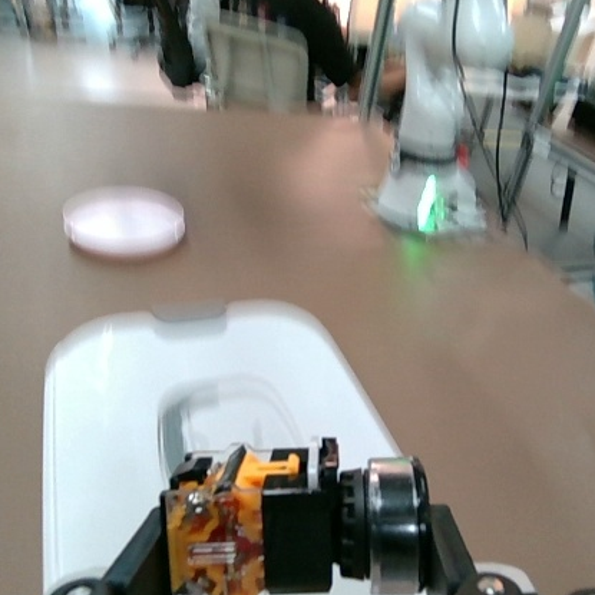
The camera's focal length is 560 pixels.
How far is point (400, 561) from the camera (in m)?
0.136
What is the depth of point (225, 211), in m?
1.053
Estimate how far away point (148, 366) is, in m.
0.464
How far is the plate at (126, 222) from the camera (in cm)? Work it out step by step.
Physical size ≈ 18.3 cm
Edge pixels: (65, 222), (184, 222)
Size in pixels = 184 − 65 = 119 px
Depth = focal length × physical size / size in pixels = 560 × 18.3 / 119 = 86.1 cm
